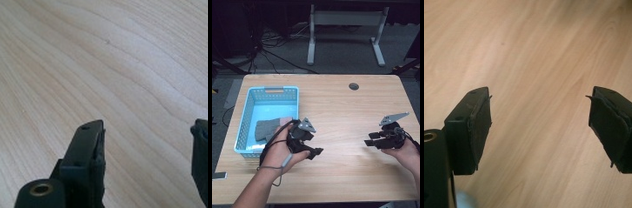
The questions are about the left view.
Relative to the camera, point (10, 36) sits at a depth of 0.220 meters.
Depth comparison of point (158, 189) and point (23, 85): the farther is point (23, 85).
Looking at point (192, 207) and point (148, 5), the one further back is point (148, 5).
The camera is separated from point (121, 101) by 0.173 meters.
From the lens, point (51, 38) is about 0.209 meters away.
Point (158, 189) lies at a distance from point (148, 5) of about 0.132 meters.
